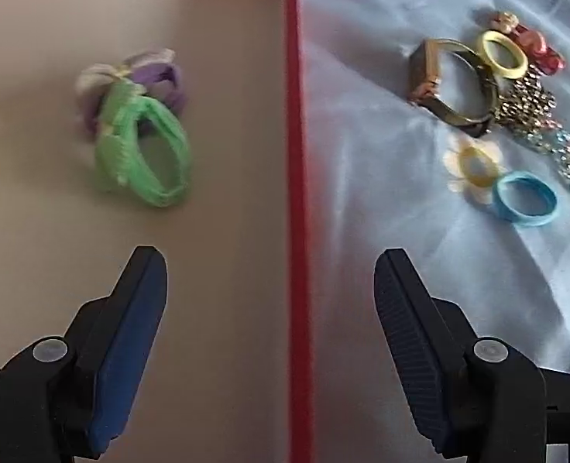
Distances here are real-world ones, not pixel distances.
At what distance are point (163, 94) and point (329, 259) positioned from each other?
0.10m

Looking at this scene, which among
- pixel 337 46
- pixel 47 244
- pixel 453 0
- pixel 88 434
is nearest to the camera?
pixel 88 434

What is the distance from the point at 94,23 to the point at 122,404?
204 mm

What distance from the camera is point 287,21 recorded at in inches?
8.89

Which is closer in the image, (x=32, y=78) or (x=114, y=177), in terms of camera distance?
(x=114, y=177)

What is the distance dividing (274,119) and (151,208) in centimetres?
7.2

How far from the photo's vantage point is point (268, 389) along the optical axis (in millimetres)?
165

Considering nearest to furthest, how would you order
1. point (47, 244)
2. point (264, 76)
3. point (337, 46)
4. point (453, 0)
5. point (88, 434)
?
point (88, 434) → point (47, 244) → point (264, 76) → point (337, 46) → point (453, 0)

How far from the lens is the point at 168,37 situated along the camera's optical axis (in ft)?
0.73

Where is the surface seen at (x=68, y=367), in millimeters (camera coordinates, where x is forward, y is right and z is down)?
(76, -37, 25)

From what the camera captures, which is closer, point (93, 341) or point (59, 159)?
point (93, 341)

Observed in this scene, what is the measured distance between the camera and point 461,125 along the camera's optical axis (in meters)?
0.24

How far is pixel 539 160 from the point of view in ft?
0.81

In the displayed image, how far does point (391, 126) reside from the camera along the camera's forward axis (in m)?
0.23

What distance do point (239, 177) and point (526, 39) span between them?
22.6 cm

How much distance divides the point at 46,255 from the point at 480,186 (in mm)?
201

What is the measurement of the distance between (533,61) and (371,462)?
27.2 centimetres

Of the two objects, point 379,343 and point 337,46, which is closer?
point 379,343

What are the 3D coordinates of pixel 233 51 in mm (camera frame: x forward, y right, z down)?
(229, -26, -90)

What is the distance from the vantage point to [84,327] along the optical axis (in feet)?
0.28

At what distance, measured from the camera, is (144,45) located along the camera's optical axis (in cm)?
21.7

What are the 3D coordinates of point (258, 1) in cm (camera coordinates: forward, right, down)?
(24.7, -1.5, -12.9)

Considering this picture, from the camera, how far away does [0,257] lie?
160 mm
